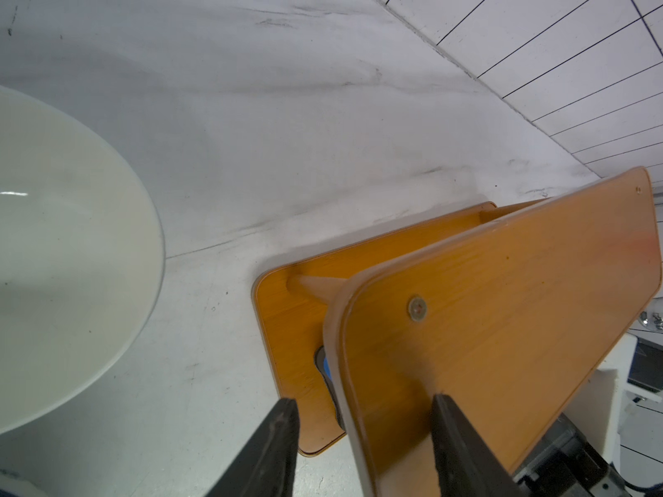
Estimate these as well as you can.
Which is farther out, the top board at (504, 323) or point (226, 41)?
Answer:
point (226, 41)
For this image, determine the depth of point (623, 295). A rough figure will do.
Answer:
16 centimeters
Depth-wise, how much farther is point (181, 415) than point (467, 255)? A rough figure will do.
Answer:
9 centimeters
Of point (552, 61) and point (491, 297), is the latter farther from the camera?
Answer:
no
